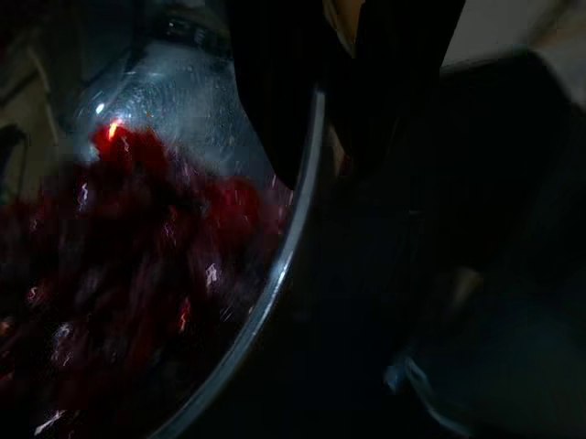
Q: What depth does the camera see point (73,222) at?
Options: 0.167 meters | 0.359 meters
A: 0.167 meters
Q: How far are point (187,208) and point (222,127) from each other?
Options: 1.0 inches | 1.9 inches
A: 1.9 inches
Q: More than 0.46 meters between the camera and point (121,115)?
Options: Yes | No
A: No
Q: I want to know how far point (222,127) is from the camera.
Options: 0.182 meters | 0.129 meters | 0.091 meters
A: 0.182 meters
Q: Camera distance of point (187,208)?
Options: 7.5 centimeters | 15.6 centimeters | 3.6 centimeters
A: 15.6 centimeters
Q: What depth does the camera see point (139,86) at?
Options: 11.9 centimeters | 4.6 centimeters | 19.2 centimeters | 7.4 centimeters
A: 19.2 centimeters
